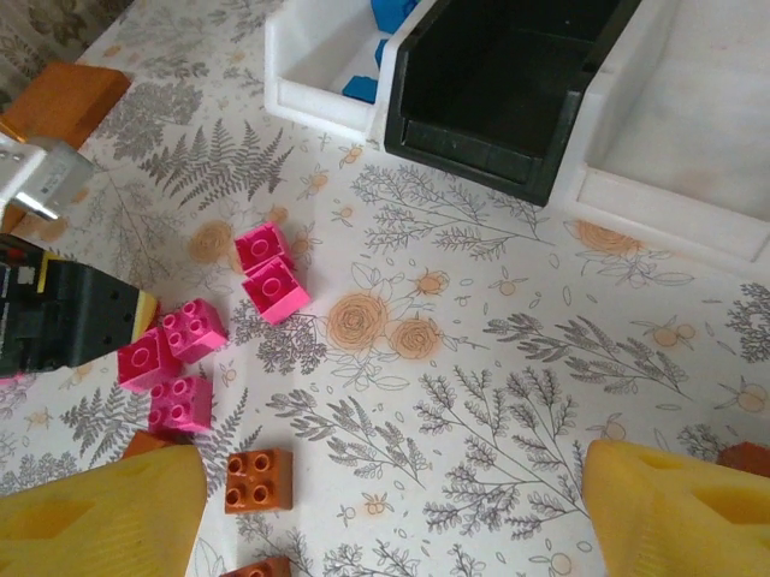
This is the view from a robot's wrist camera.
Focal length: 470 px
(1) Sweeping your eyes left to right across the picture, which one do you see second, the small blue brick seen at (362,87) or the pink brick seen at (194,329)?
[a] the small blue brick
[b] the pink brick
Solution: a
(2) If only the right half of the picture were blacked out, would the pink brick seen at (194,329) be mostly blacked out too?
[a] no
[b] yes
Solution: a
